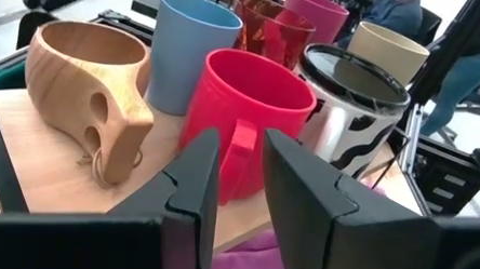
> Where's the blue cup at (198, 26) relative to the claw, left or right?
Left
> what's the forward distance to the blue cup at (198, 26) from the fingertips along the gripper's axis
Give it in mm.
188 mm
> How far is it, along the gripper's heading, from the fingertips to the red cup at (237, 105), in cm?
10.6 cm
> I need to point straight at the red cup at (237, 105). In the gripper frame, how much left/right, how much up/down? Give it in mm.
Right 4 mm, down 31 mm
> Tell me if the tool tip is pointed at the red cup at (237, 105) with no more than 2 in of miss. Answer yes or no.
Yes
